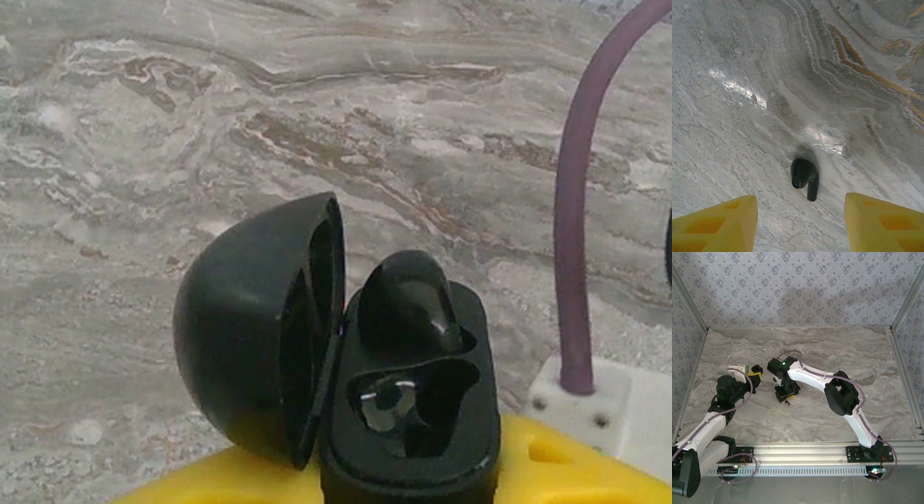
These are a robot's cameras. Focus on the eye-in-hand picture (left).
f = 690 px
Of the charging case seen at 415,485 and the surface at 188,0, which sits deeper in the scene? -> The surface at 188,0.
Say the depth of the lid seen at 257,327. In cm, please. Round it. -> Approximately 7 centimetres.
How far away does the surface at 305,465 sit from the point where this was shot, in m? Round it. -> Approximately 0.08 metres.
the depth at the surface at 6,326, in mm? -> Approximately 275 millimetres.
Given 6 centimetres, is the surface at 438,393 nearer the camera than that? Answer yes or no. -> No.
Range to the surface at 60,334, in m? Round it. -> Approximately 0.28 metres.
